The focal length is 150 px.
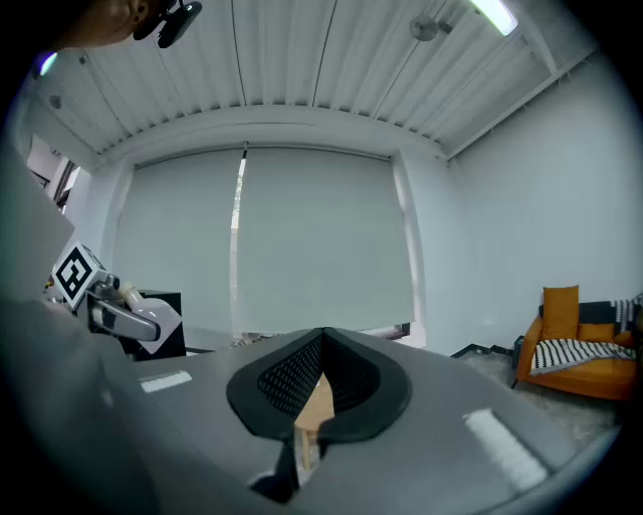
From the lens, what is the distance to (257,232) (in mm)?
1312

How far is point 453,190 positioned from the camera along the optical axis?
168.2 centimetres

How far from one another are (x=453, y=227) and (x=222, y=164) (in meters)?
2.799

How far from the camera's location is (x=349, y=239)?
144.8cm

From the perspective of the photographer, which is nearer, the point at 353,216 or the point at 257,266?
the point at 257,266

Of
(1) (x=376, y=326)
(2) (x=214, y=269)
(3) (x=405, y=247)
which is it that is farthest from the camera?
(3) (x=405, y=247)

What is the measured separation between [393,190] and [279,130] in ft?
4.760

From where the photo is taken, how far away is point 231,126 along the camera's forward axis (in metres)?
1.165

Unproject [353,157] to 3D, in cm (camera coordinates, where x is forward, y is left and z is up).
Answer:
(162.3, -35.9, 116.5)

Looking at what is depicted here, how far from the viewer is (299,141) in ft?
4.890

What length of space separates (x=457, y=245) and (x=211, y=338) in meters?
2.821

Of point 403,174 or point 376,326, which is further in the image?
point 403,174

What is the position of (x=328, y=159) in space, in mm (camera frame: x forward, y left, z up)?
(1555, -56, 1078)

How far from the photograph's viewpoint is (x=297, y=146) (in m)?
1.510

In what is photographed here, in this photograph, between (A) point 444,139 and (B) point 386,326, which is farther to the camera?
(A) point 444,139

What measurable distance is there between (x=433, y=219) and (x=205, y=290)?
2.426 metres

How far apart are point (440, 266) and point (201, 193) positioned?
2.618 meters

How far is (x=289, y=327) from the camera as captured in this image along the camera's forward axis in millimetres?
1244

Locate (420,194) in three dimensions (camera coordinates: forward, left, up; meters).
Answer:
(1.492, -1.104, 0.684)

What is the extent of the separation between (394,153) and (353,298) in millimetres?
1866

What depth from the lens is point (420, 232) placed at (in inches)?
55.01

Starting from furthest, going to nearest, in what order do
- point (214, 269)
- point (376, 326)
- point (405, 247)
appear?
point (405, 247) > point (376, 326) > point (214, 269)

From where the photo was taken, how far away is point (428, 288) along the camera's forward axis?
51.81 inches
